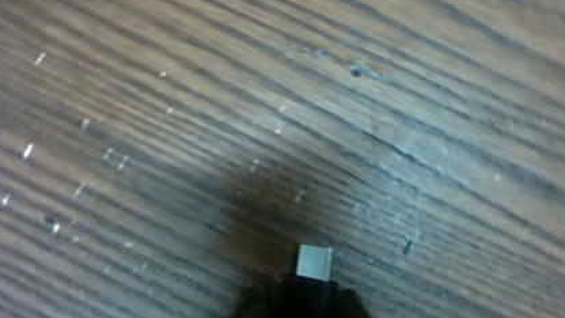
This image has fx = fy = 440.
Input: Estimate, in the real 3D scene, the distance from point (435, 27) to point (83, 121). A rough figure will do.
Output: 0.09 m.
Input: Estimate, in the real 3D scene, the distance from point (188, 295) to point (167, 260). A rough figure will do.
Output: 0.01 m.
Input: Estimate, in the real 3D scene, the distance from point (235, 181) to point (409, 31). A rough figure will do.
Output: 0.06 m.
Input: At what distance from the camera does point (167, 260) appear? A rough figure will do.
Output: 0.10 m.
Input: What's the distance to point (83, 121) from the camera position? A rough figure will do.
Output: 0.11 m.
Input: Point (188, 295) is how far from the camera? A rough figure will do.
Output: 0.10 m.
